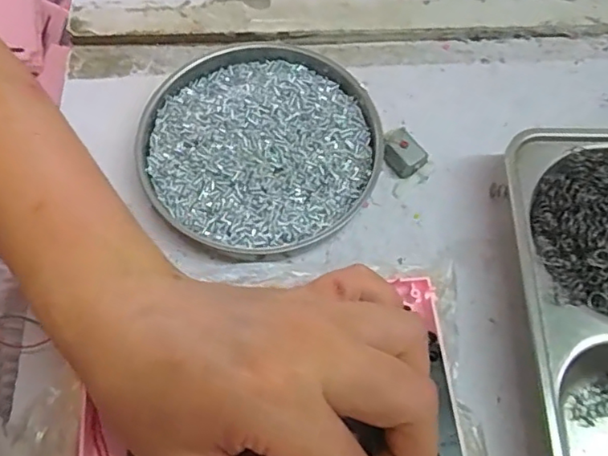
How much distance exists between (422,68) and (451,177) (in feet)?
0.267

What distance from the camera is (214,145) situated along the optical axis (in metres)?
0.332

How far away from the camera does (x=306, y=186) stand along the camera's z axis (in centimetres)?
33.2

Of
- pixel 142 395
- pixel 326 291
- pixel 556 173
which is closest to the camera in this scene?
pixel 142 395

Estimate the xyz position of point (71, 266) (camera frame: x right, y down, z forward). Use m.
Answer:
(-0.089, 0.015, 0.224)

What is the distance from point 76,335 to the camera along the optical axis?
0.217 meters

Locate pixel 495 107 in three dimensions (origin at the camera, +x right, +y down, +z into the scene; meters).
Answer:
(0.121, -0.077, 0.372)

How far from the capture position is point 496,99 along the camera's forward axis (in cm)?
37.5

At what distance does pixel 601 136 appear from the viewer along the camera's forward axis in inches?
12.64

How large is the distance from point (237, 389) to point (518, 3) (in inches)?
13.28

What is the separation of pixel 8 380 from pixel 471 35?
0.360 m

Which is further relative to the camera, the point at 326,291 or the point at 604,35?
the point at 604,35

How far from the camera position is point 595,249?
11.66 inches

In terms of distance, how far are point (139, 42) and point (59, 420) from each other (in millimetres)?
245

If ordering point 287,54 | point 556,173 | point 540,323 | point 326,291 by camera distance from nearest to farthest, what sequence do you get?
point 326,291 → point 540,323 → point 556,173 → point 287,54

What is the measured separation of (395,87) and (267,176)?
0.112 metres

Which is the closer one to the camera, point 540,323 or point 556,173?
point 540,323

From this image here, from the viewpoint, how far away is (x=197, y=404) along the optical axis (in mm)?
191

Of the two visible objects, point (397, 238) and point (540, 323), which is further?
point (397, 238)

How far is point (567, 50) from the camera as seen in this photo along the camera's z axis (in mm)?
390

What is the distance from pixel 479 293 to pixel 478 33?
183mm

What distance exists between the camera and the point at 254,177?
33.1 centimetres

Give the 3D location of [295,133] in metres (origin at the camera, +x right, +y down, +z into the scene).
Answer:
(-0.005, -0.055, 0.341)
